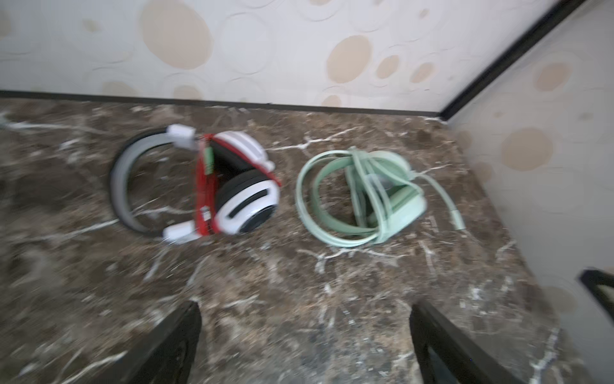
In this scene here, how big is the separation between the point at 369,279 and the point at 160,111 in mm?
475

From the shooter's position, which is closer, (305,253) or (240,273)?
(240,273)

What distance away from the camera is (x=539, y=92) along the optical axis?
521 mm

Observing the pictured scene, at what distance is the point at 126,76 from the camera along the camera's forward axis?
38.3 cm

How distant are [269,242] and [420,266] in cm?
29.9

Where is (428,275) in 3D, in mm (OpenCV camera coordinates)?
(242, 152, 418)

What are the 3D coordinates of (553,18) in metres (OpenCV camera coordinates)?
(0.548, -0.356, 0.472)

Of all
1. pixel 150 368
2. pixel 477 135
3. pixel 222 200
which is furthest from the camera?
pixel 477 135

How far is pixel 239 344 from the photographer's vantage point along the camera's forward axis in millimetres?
287

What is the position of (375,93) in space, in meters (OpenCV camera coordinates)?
(0.191, -0.248, 0.578)

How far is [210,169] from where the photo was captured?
0.976ft

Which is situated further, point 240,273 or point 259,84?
point 259,84

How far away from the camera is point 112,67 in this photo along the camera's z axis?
36.5cm

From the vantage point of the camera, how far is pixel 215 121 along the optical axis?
0.421 m

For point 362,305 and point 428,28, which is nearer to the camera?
point 362,305

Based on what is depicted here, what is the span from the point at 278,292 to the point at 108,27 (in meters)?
0.450

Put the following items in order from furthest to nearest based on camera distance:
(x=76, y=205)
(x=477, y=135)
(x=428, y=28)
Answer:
(x=477, y=135)
(x=428, y=28)
(x=76, y=205)

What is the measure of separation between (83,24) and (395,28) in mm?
525

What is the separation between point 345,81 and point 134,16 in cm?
40.7

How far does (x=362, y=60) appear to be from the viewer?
19.06 inches

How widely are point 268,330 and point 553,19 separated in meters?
0.822

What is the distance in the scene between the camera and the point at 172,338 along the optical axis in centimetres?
7.4

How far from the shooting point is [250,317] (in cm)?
30.4
